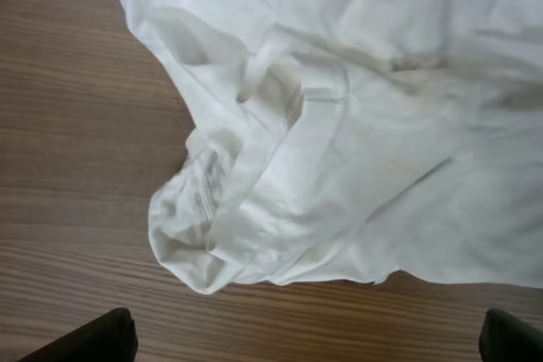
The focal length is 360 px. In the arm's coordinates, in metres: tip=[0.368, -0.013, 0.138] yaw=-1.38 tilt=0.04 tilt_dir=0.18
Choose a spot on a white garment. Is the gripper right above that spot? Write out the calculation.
White garment: at (500, 92)
Going straight down, the gripper lands at: (309, 181)
Gap right in the image ≈ 0.118 m
Gap up in the image ≈ 0.042 m
Image right, in the arm's axes = (cos(yaw), sin(yaw)) = (cos(-1.38), sin(-1.38)) = (0.190, -0.982)
Image up, in the arm's axes = (-sin(yaw), cos(yaw)) = (0.982, 0.190)
Move = gap right × image right + gap up × image up = 0.118 × (0.190, -0.982) + 0.042 × (0.982, 0.190) = (0.064, -0.108) m
New position = tip + move = (0.368, -0.013) + (0.064, -0.108) = (0.432, -0.121) m
Length of the move = √(0.064² + (-0.108)²) = 0.126 m
Lined up (within 0.02 m)? 0.126 ≥ 0.02, so no
